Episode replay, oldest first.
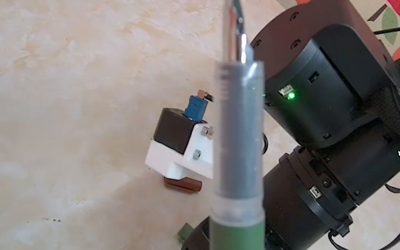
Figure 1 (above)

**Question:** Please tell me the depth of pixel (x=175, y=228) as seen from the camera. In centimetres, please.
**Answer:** 34.1

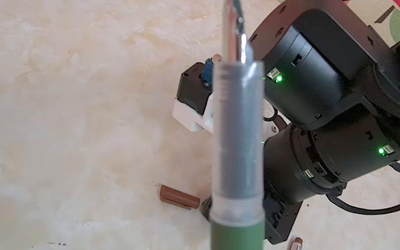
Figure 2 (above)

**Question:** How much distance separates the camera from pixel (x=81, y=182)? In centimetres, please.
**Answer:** 33.7

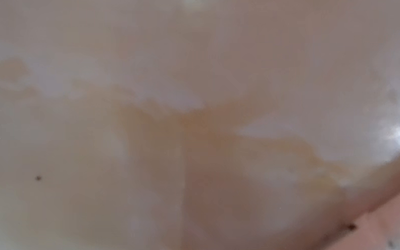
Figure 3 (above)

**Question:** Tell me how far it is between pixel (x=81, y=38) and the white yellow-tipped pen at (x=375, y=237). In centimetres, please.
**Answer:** 6.9

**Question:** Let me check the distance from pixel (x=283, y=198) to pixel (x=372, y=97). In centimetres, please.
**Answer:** 2.8

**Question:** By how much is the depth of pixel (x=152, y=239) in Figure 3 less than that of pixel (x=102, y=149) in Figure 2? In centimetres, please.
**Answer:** 27.8

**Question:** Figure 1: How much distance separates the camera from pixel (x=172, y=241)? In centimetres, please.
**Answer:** 33.2

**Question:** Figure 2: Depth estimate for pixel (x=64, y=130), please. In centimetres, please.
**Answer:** 36.5

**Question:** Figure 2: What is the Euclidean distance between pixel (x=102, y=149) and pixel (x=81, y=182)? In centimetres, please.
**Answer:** 4.2

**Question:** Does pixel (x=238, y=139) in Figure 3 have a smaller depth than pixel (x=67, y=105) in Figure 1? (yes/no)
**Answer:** Yes.

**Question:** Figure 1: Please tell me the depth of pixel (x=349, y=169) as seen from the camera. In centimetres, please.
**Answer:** 18.2

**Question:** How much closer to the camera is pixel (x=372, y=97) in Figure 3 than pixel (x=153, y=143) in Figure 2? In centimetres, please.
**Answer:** 33.5

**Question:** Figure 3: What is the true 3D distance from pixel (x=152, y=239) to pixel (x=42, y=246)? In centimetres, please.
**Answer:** 3.3

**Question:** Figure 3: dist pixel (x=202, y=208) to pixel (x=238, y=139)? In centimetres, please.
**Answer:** 2.1

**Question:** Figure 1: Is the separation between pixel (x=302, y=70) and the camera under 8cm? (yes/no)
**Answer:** No.

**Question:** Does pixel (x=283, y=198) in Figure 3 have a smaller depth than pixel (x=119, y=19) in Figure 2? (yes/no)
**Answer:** Yes.

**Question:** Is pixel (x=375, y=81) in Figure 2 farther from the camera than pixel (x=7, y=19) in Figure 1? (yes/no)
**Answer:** No.

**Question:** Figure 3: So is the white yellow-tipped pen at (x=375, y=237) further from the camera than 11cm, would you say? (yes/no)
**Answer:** No.

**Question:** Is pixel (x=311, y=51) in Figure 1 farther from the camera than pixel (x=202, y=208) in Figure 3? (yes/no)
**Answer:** Yes.

